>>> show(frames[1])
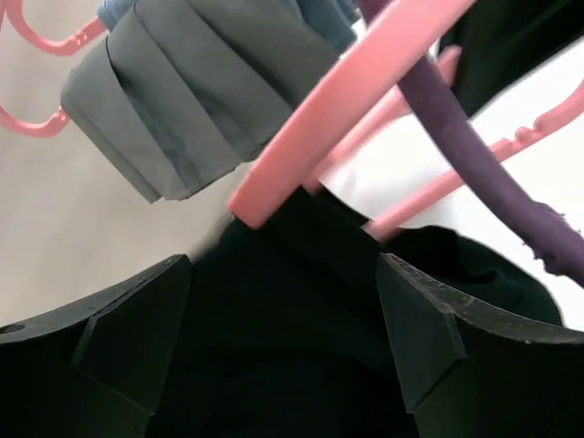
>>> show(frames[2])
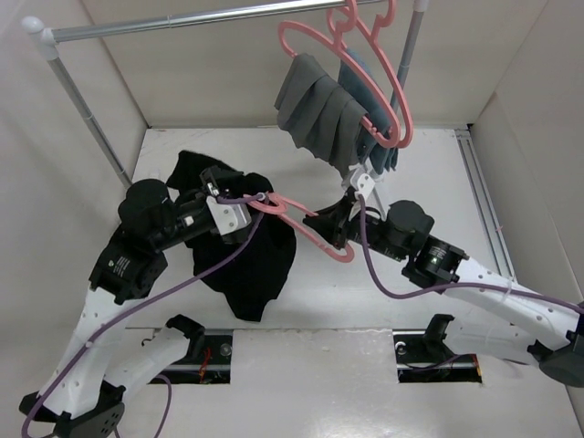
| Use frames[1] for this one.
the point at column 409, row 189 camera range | 0.554m. |
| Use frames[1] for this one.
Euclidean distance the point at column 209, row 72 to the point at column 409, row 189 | 0.350m. |
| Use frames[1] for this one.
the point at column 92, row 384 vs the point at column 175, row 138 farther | The point at column 175, row 138. |
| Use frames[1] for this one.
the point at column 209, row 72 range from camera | 0.336m. |
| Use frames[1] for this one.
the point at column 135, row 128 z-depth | 0.358m. |
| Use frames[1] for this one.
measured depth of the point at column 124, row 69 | 0.339m. |
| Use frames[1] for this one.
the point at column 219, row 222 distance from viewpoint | 0.799m. |
